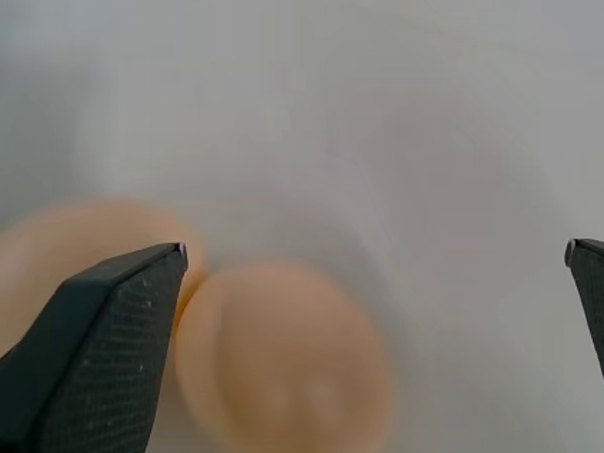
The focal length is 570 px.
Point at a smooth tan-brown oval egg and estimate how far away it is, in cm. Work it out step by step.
Pixel: (283, 363)
Endpoints: (218, 442), (357, 303)
Size in pixels = √((357 − 218)² + (442 − 303)²) = 197 px
Real size ≈ 4.2 cm
Distance from the camera = focal length × real size ÷ size in pixels = 570 × 4.2 ÷ 197 = 12.2 cm
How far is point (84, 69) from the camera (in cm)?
19.2
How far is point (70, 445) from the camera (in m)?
0.06
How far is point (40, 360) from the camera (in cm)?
6.2
